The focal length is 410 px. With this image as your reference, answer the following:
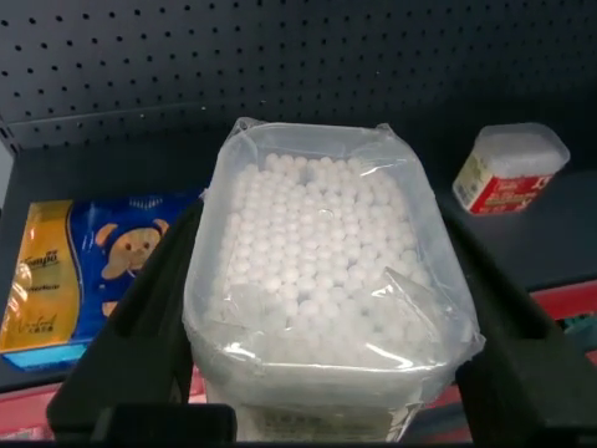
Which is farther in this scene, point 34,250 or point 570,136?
point 570,136

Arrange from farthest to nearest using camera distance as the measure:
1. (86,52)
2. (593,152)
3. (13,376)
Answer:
1. (593,152)
2. (86,52)
3. (13,376)

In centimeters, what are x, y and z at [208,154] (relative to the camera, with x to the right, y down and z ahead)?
(-11.2, -8.6, 50.8)

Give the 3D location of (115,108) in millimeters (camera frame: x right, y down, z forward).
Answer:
(-220, -138, 486)

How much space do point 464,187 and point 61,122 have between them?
1.572ft

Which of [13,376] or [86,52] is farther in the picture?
[86,52]

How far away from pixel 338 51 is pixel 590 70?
1.285 feet

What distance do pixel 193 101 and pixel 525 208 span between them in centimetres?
41.7

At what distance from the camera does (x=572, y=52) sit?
1.893 ft

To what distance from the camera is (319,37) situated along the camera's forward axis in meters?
0.48

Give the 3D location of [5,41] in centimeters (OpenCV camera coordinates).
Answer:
(-29.5, -18.3, 40.4)

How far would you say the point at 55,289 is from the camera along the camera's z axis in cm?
32.5

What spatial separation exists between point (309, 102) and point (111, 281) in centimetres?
33.9

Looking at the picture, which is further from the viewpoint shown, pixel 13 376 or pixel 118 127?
pixel 118 127

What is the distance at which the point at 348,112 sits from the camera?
0.57 metres

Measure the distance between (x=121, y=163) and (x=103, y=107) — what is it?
6.8 cm

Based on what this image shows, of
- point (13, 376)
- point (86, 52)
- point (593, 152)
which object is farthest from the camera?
point (593, 152)

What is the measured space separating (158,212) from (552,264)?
0.41 m

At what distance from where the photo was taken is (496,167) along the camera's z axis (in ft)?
1.38

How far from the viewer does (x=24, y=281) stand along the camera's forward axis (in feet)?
1.08

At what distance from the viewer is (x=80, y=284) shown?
329 millimetres

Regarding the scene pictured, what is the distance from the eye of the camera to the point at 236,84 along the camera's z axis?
498mm

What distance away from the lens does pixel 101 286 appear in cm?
32.9
